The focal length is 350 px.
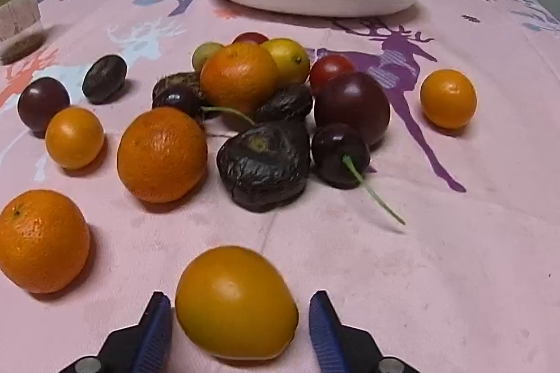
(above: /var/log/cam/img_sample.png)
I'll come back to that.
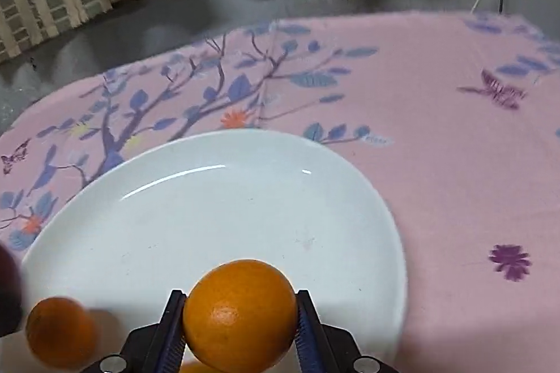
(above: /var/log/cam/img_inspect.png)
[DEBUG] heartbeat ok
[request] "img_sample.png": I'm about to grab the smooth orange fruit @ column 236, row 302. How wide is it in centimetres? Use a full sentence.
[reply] In reality, the smooth orange fruit @ column 236, row 302 is 4.0 cm wide.
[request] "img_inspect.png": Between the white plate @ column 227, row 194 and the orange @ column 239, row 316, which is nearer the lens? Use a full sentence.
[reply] Looking at the orange @ column 239, row 316 and the white plate @ column 227, row 194, the camera sits closer to the orange.
